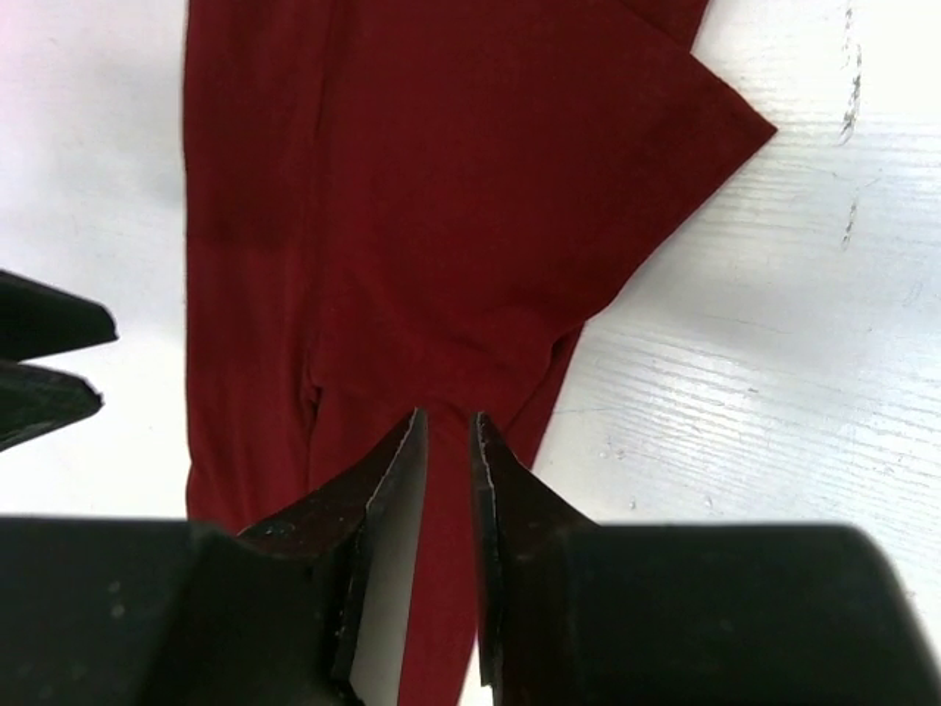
**Is the dark red shirt at (441, 191) left or right of the gripper, and by how much (cm)? Format: JSON Positive means right.**
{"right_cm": -0.6}

**how far till the fingertips are even with the dark red shirt at (441, 191)
(Unit: cm) Format: JSON**
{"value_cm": 12.0}

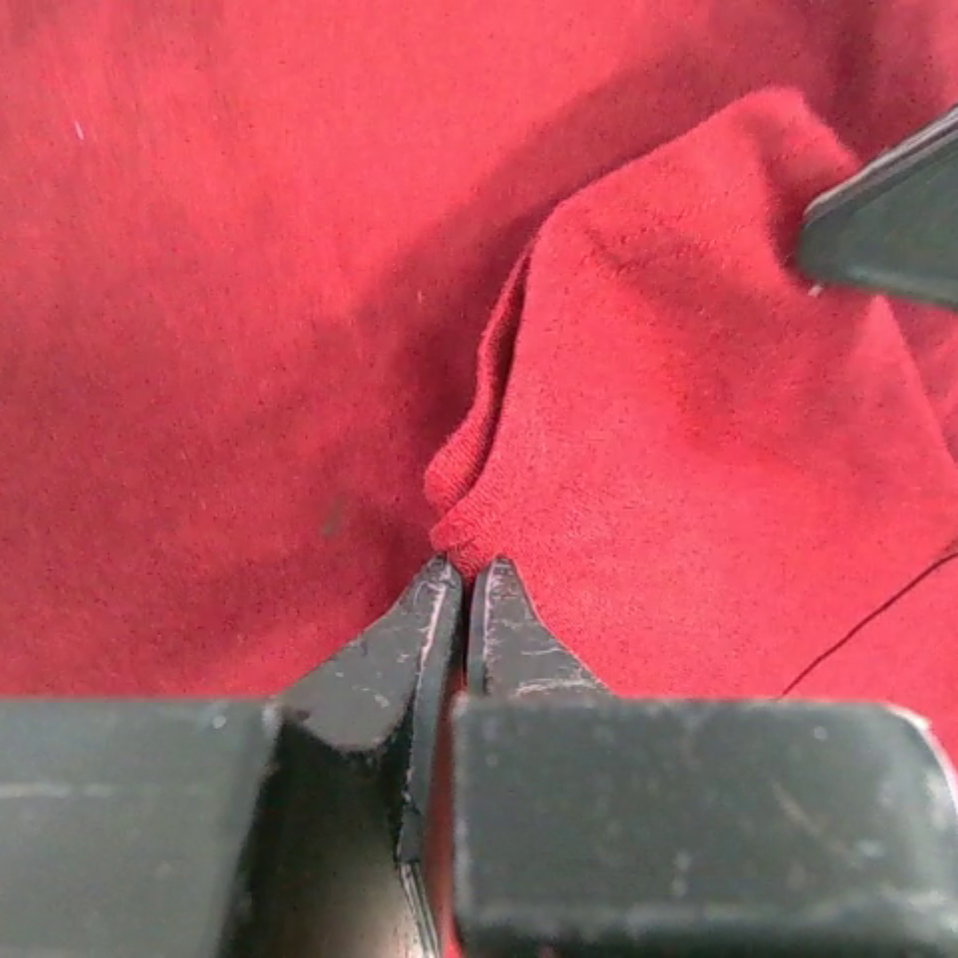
**Is the maroon t-shirt at (136, 300) left or right of the gripper, and by how much (cm)? Format: JSON Positive means right.**
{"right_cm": -6.8}

**how far till the fingertips are even with the maroon t-shirt at (136, 300)
(Unit: cm) Format: JSON**
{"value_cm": 4.5}

